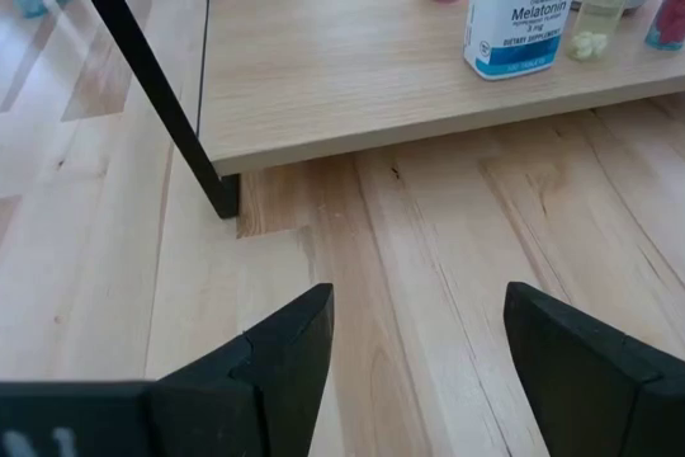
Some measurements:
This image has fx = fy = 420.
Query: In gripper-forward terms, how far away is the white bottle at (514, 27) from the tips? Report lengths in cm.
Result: Roughly 14.5 cm.
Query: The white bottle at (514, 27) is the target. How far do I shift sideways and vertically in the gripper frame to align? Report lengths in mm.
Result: Shift 55 mm right and 79 mm up.
